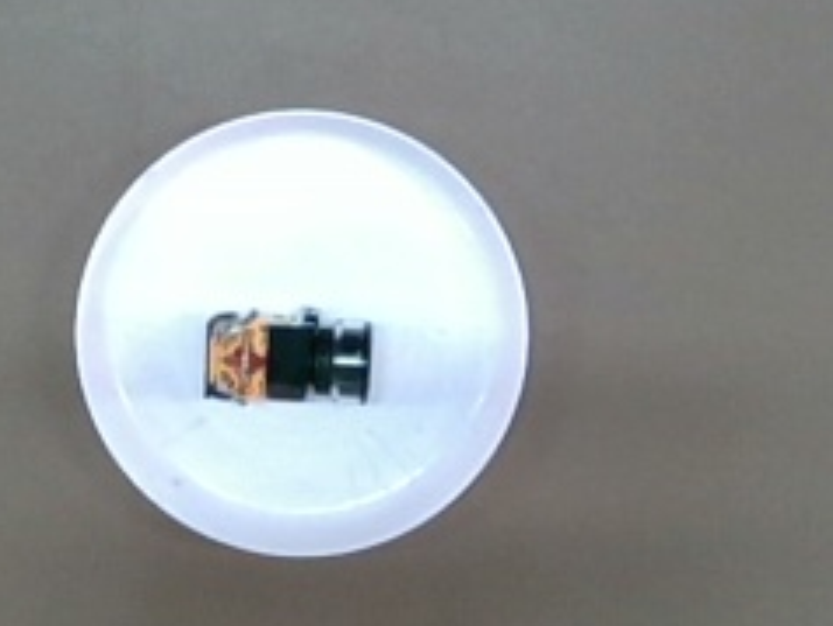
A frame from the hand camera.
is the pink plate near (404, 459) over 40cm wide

no

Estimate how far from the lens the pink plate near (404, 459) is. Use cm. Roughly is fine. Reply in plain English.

The distance from the camera to the pink plate near (404, 459) comes out to 58cm.

